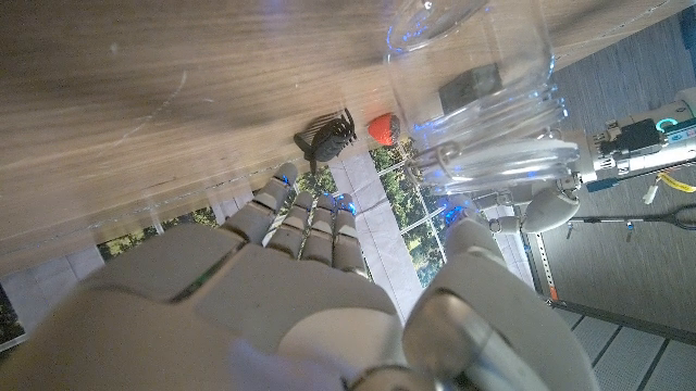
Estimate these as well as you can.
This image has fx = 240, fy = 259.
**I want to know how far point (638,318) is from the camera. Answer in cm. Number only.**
148.0

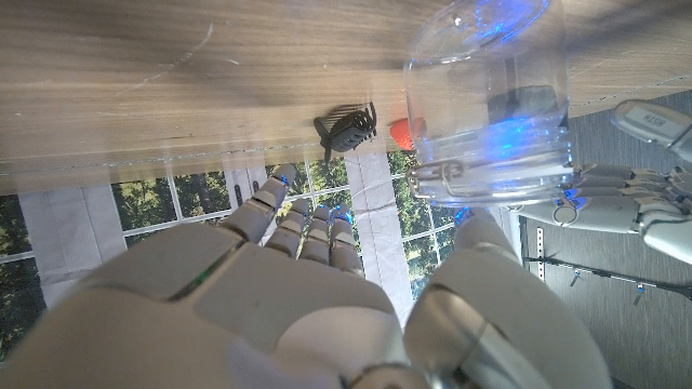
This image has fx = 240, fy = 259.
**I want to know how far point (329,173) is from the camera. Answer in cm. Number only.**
71.5

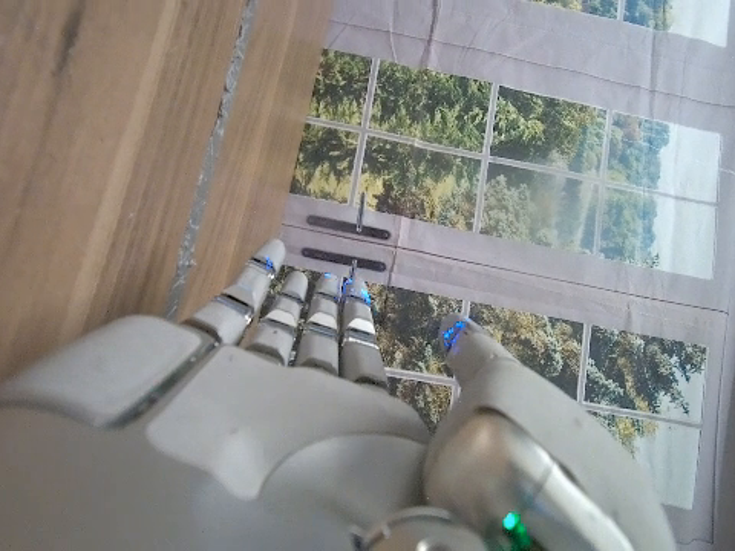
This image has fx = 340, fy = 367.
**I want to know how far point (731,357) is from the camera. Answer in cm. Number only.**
53.1

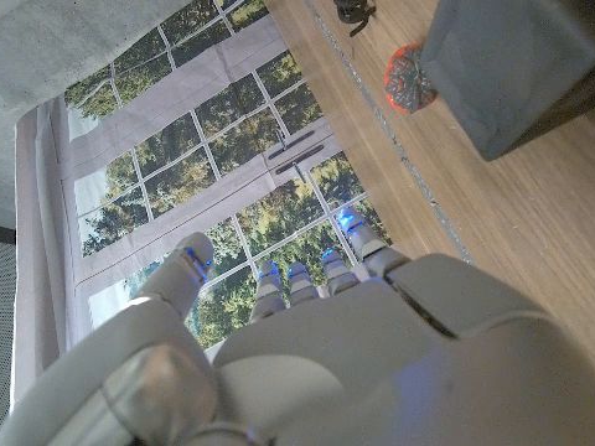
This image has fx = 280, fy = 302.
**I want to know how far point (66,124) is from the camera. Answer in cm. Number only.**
86.4

